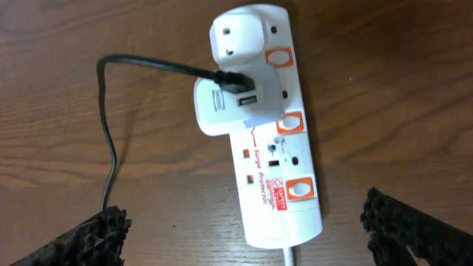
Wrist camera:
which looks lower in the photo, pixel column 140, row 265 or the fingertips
pixel column 140, row 265
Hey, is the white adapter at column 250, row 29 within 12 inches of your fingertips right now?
yep
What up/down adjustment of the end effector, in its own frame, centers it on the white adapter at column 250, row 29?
2.6 inches up
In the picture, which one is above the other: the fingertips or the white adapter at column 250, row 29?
the white adapter at column 250, row 29
